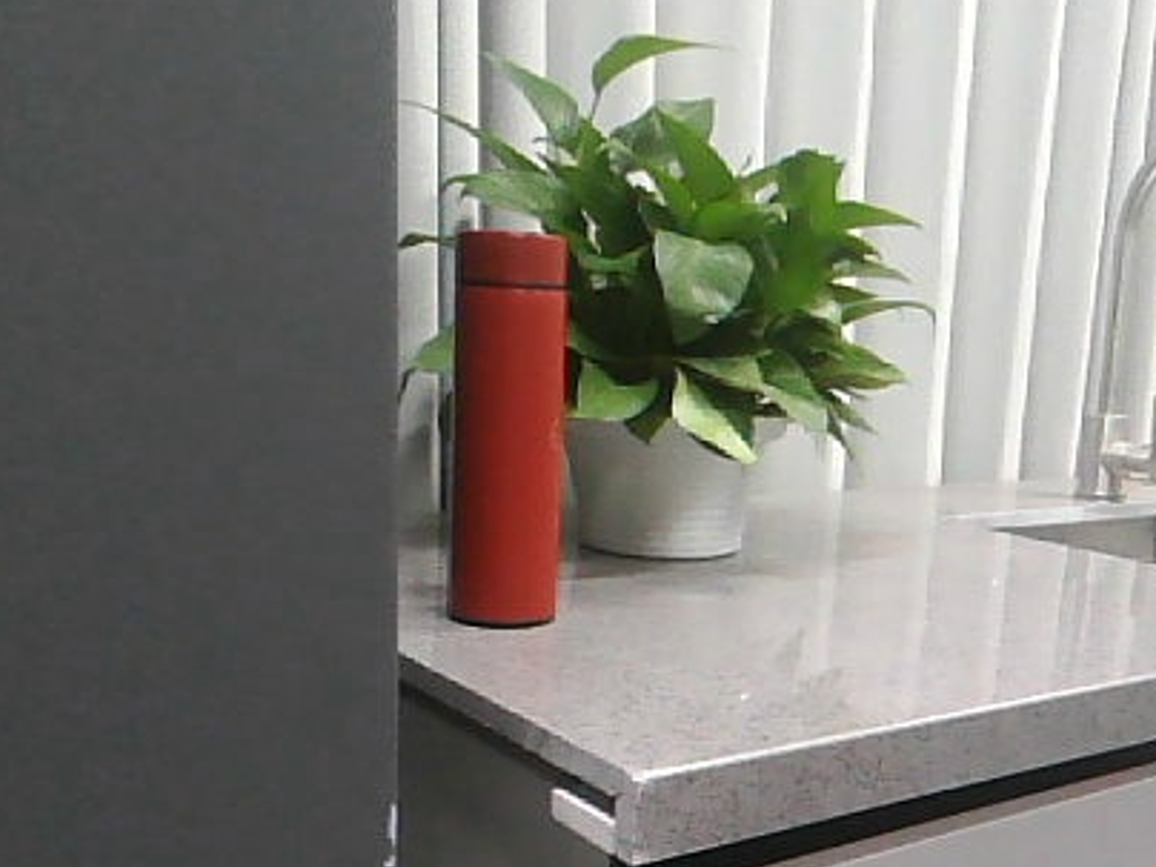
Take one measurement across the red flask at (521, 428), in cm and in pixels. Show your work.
Physical size ≈ 7.3 cm
Edge pixels: (454, 427), (566, 430)
Apparent size = √((566 − 454)² + (430 − 427)²) = 112 px
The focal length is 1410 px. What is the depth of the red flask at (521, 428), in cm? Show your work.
Distance = focal length × physical size / apparent size = 1410 × 7.3 / 112 = 91.9 cm
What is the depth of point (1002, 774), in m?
0.84
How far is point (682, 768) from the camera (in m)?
0.69
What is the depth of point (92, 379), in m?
0.43
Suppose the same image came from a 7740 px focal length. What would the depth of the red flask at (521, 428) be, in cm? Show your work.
Distance = focal length × physical size / apparent size = 7740 × 7.3 / 112 = 504.5 cm
